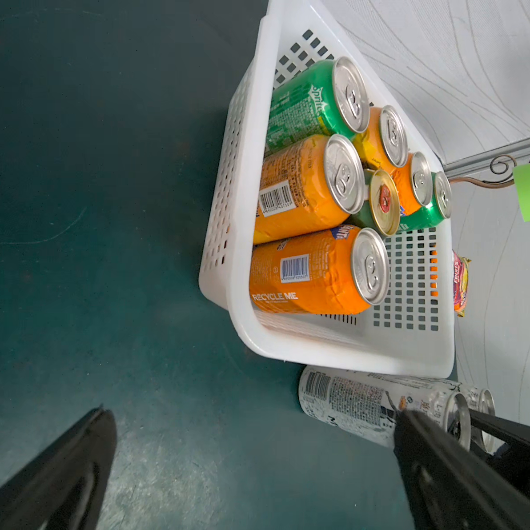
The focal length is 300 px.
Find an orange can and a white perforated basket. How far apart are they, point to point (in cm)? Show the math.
Orange can: at (324, 273), depth ≈ 21.4 cm
White perforated basket: at (395, 339), depth ≈ 39.0 cm
Gap across the image ≈ 16.1 cm
Depth gap = 39.0 − 21.4 = 17.6 cm
Total distance = √(gap across the image² + depth gap²) = √(16.1² + 17.6²) = 23.9 cm
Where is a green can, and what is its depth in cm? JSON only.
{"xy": [321, 102], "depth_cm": 21.8}
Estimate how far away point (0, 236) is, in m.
0.175
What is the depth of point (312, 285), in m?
0.222
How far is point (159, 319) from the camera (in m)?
0.233
